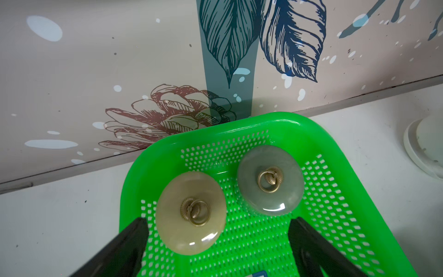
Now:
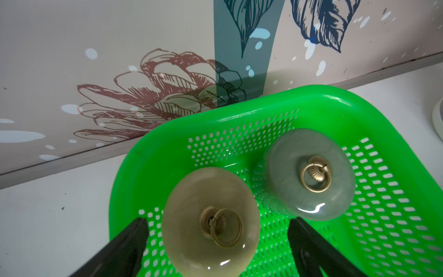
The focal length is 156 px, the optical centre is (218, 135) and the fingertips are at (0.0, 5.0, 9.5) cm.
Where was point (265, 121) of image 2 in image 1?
[241, 138]
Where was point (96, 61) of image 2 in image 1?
[119, 92]
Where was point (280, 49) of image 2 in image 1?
[261, 81]
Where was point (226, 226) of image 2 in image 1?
[200, 212]
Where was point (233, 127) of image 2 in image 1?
[214, 142]
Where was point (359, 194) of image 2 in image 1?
[319, 201]
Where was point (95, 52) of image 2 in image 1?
[120, 87]
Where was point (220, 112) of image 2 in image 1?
[205, 131]
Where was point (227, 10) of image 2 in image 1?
[213, 57]
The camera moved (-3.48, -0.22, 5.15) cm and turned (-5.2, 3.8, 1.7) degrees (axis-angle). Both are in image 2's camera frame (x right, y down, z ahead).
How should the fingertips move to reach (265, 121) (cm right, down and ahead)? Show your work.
Match in image 1: (241, 138)
Lens distortion: small
Corrected for the turn = (241, 138) rotated by (5.2, -3.8, -1.7) degrees = (230, 123)
Shift in x = 230 - 265 = -35 px
Pixels from centre = 230 - 218 = 12 px
Depth = (focal length * move right - pixels from centre * move ahead) / shift = (156 * (-3.48) - 12 * 5.15) / (-35) = (-542.88 - 61.8) / (-35) = -604.68 / (-35) = 17.3 cm
Right of the camera = (x - centre x) * depth / focal length = (265 - 218) * 17.3 / 156 = 5.2 cm
Down from the camera = (y - centre y) * depth / focal length = (121 - 135) * 17.3 / 156 = -1.6 cm
From the fingertips = (right, down, depth) - fingertips = (5.2, -1.6, 17.3) - (0.0, 5.0, 9.5) = (5.2, -6.6, 7.8) cm
Would the fingertips close on that exact spot? no
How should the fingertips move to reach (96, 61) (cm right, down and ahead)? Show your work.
Match in image 1: (119, 92)
Lens distortion: small
Corrected for the turn = (119, 92) rotated by (5.2, -3.8, -1.7) degrees = (99, 77)
Shift in y = 77 - 61 = 16 px
Pixels from centre = 77 - 135 = -58 px
Depth = (focal length * move down - pixels from centre * move ahead) / shift = (156 * (-0.22) - (-58) * 5.15) / 16 = (-34.32 - (-298.7)) / 16 = 264.38 / 16 = 16.5 cm
Right of the camera ~ -13.0 cm
Down from the camera ~ -7.4 cm
From the fingertips = (right, down, depth) - fingertips = (-13.0, -7.4, 16.5) - (0.0, 5.0, 9.5) = (-13.0, -12.4, 7.0) cm
Would the fingertips close on that exact spot? no
